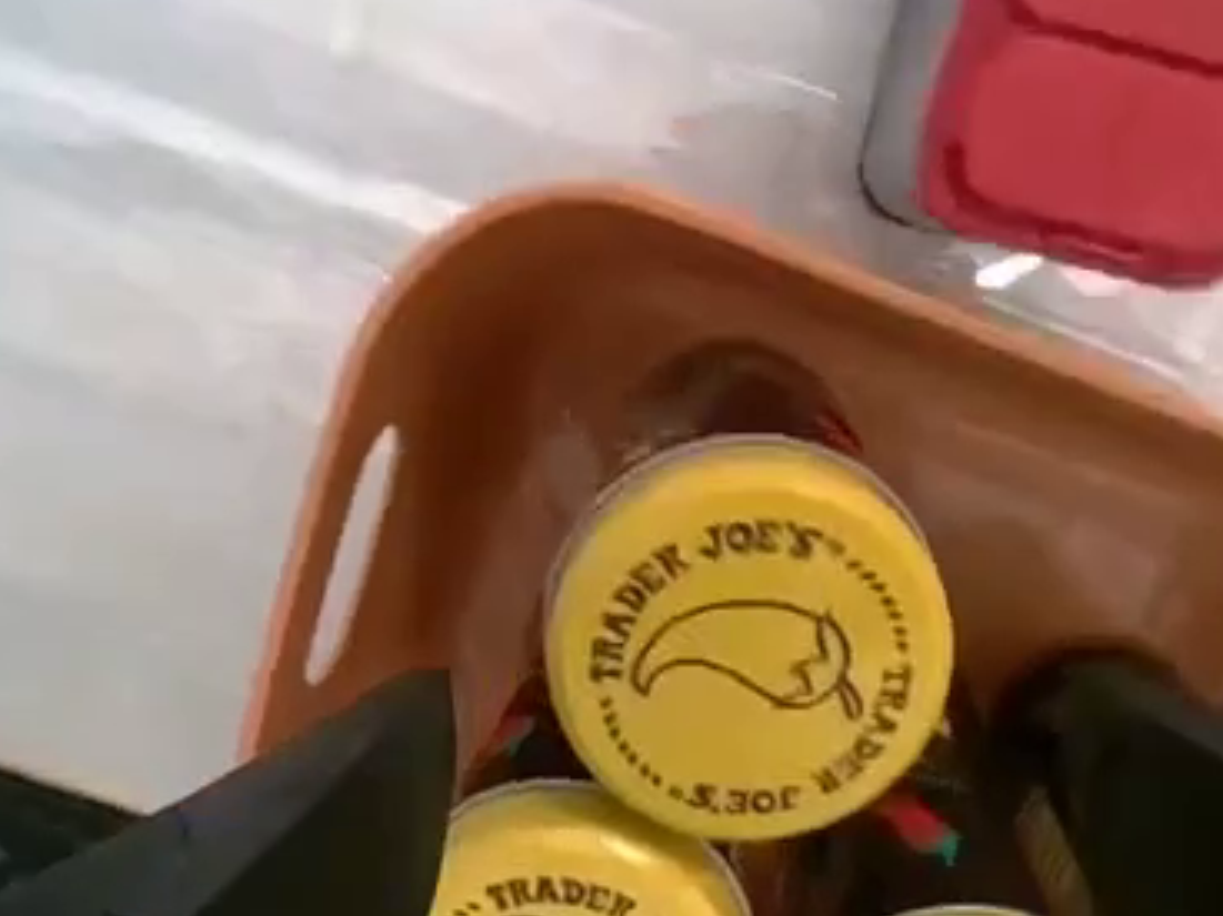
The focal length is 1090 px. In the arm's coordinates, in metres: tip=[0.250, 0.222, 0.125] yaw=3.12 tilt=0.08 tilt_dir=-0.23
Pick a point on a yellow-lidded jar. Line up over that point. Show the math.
Yellow-lidded jar: pixel (748, 631)
Going straight down, the gripper lands at: (768, 617)
Error right in the image ≈ -0.002 m
Error up in the image ≈ -0.002 m
Image right, in the arm's axes = (cos(yaw), sin(yaw)) = (cos(3.12), sin(3.12)) = (-1.000, 0.022)
Image up, in the arm's axes = (-sin(yaw), cos(yaw)) = (-0.022, -1.000)
Move = error right × image right + error up × image up = -0.002 × (-1.000, 0.022) + (-0.002) × (-0.022, -1.000) = (0.002, 0.002) m
Goal = tip + move = (0.250, 0.222) + (0.002, 0.002) = (0.252, 0.224) m
Length of the move = √(0.002² + 0.002²) = 0.003 m
Already lined up (within 0.02 m)? 0.003 < 0.02, so yes
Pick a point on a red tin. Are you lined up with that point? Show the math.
Red tin: pixel (1151, 74)
Going straight down, the gripper lands at: (768, 617)
Error right in the image ≈ 0.047 m
Error up in the image ≈ 0.062 m
Image right, in the arm's axes = (cos(yaw), sin(yaw)) = (cos(3.12), sin(3.12)) = (-1.000, 0.022)
Image up, in the arm's axes = (-sin(yaw), cos(yaw)) = (-0.022, -1.000)
Move = error right × image right + error up × image up = 0.047 × (-1.000, 0.022) + 0.062 × (-0.022, -1.000) = (-0.048, -0.061) m
Goal = tip + move = (0.250, 0.222) + (-0.048, -0.061) = (0.202, 0.161) m
Length of the move = √((-0.048)² + (-0.061)²) = 0.078 m
Lined up (within 0.02 m)? 0.078 ≥ 0.02, so no
